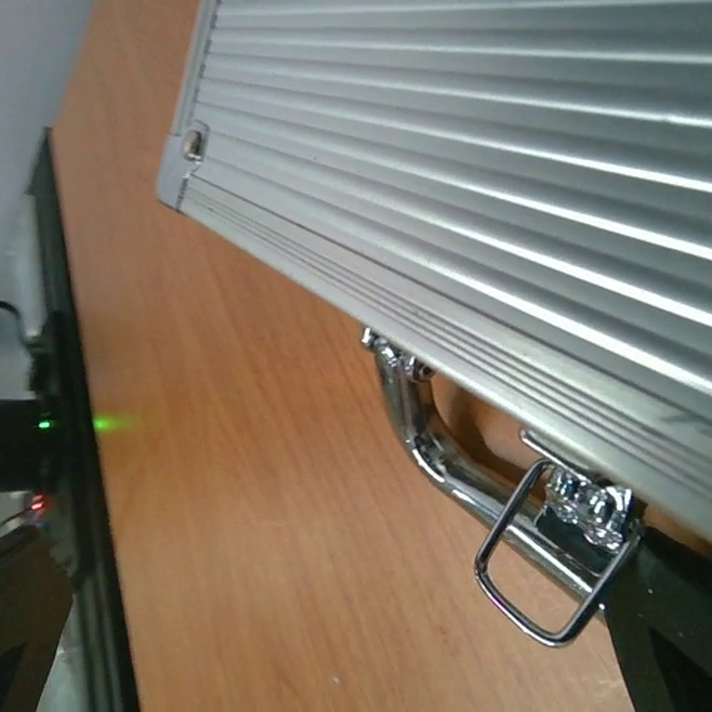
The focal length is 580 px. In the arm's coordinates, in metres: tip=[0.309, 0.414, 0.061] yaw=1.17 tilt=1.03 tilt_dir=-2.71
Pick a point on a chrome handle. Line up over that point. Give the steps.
Chrome handle: at (515, 518)
Where the gripper would land: (486, 539)
Offset right in the picture ≈ 0.013 m
Offset up in the picture ≈ 0.005 m
Picture right, in the arm's axes = (cos(yaw), sin(yaw)) = (cos(1.17), sin(1.17)) = (0.390, 0.921)
Picture up, in the arm's axes = (-sin(yaw), cos(yaw)) = (-0.921, 0.390)
Move = offset right × picture right + offset up × picture up = 0.013 × (0.390, 0.921) + 0.005 × (-0.921, 0.390) = (0.000, 0.014) m
Target = tip + move = (0.309, 0.414) + (0.000, 0.014) = (0.309, 0.428) m
Distance to move = √(0.000² + 0.014²) = 0.014 m
Lined up before the move (within 0.02 m)? 0.014 < 0.02, so yes
